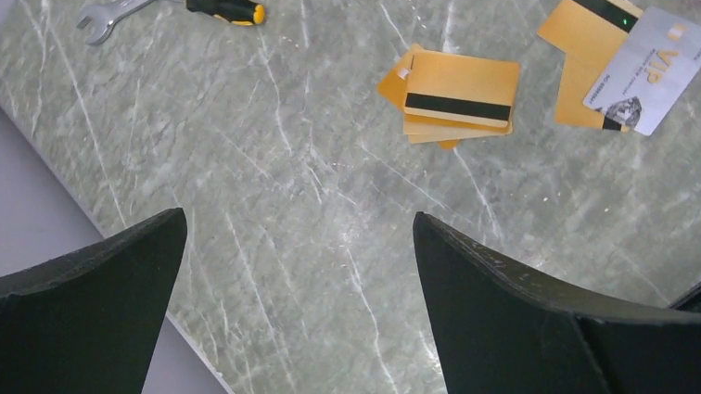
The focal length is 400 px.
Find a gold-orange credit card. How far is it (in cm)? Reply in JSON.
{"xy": [586, 27], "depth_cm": 31.6}
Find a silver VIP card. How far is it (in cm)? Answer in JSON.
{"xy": [660, 57], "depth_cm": 30.1}
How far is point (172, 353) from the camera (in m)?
0.43
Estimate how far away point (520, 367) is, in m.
0.07
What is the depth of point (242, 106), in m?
0.41
